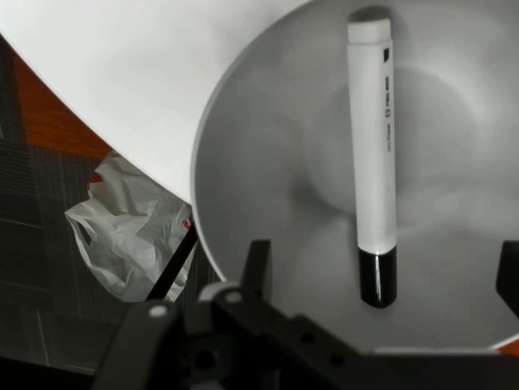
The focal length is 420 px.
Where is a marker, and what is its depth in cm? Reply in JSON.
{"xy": [368, 29], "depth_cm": 17.4}
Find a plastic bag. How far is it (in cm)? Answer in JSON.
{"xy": [129, 223], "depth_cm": 88.9}
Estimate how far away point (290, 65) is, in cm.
18.1
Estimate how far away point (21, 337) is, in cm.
152.7
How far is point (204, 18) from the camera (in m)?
0.204
